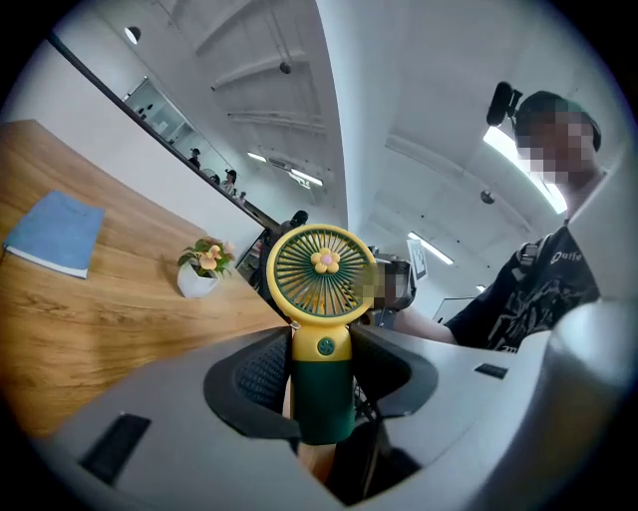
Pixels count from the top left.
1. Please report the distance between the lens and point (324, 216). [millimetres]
Roughly 5218mm.
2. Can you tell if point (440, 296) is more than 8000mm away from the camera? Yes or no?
No
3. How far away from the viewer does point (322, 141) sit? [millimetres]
Estimated at 3045mm.
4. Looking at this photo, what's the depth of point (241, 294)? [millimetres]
Maybe 490mm.
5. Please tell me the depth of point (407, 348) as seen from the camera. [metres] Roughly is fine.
It's roughly 0.06m from the lens.
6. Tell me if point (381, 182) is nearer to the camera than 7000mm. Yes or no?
Yes
